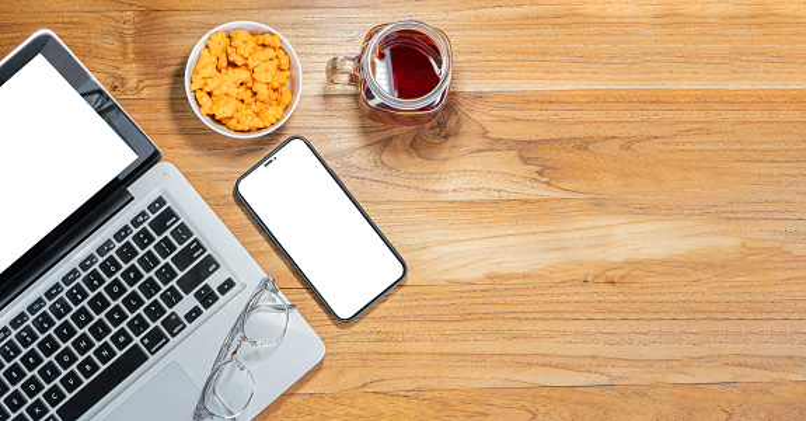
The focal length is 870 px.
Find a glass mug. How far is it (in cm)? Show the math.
Position in the image: (398, 73)
Edges: (330, 80), (450, 66)
Size in pixels = √((450 − 330)² + (80 − 66)²) = 121 px
Actual size ≈ 9.8 cm
Depth = focal length × actual size / size in pixels = 870 × 9.8 / 121 = 70.5 cm
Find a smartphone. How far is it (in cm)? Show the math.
Position in the image: (321, 229)
Edges: (265, 157), (377, 299)
Size in pixels = √((377 − 265)² + (299 − 157)²) = 181 px
Actual size ≈ 15.1 cm
Depth = focal length × actual size / size in pixels = 870 × 15.1 / 181 = 72.6 cm
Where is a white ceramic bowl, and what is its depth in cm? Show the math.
Position in the image: (290, 83)
Edges: (185, 76), (302, 82)
Size in pixels = √((302 − 185)² + (82 − 76)²) = 117 px
Actual size ≈ 9.5 cm
Depth = focal length × actual size / size in pixels = 870 × 9.5 / 117 = 70.6 cm
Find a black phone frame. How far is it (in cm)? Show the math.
Position in the image: (352, 201)
Edges: (264, 157), (380, 298)
Size in pixels = √((380 − 264)² + (298 − 157)²) = 183 px
Actual size ≈ 15.2 cm
Depth = focal length × actual size / size in pixels = 870 × 15.2 / 183 = 72.3 cm
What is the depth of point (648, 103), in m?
0.749
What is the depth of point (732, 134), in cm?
75.3
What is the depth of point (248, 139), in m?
0.728
